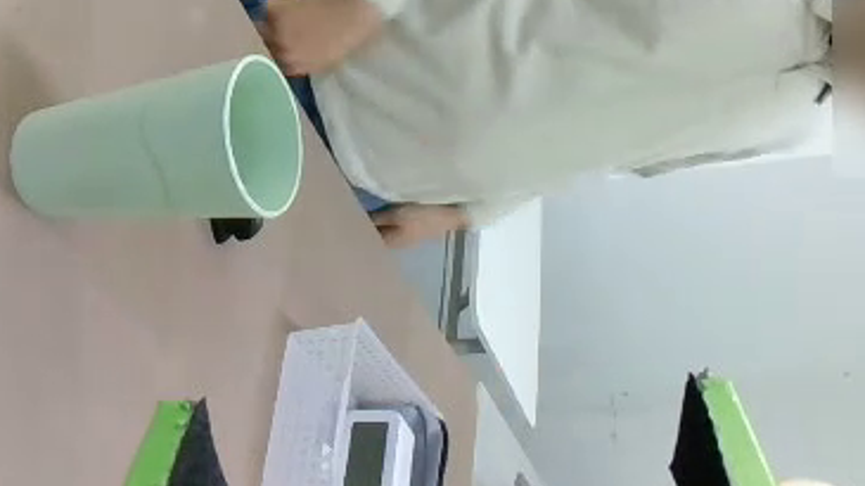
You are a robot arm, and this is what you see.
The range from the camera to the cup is 43.2 cm.
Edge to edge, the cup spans 7.5 cm.
